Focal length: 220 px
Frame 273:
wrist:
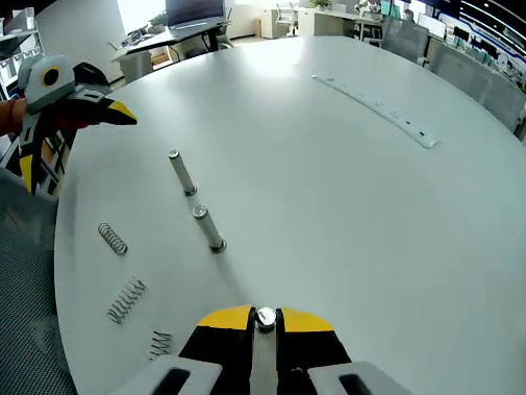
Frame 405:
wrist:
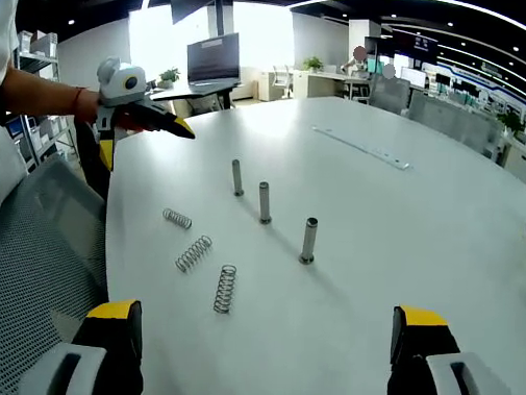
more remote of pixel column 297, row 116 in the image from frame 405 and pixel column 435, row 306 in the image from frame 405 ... pixel column 297, row 116 in the image from frame 405
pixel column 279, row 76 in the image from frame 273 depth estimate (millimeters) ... 452
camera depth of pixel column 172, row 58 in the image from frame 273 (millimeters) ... 2931
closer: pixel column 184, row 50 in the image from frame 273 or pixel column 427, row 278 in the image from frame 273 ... pixel column 427, row 278 in the image from frame 273
